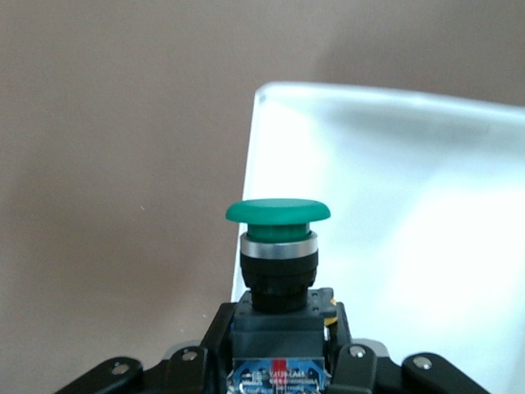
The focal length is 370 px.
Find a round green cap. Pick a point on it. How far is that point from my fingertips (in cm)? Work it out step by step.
Where the fingertips would meet: at (281, 321), depth: about 16.4 cm
Round green cap: at (279, 219), depth: about 13.6 cm
Ahead = object depth - fingertip depth = 13.6 - 16.4 = -2.8 cm
Right of the fingertips: about 0.1 cm
Down from the fingertips: about -4.8 cm
Total distance = sqrt(ahead^2 + right^2 + down^2) = sqrt((-2.8)^2 + 0.1^2 + (-4.8)^2) = 5.6 cm
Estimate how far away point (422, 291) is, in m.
0.285
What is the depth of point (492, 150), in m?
0.267
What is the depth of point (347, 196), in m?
0.276
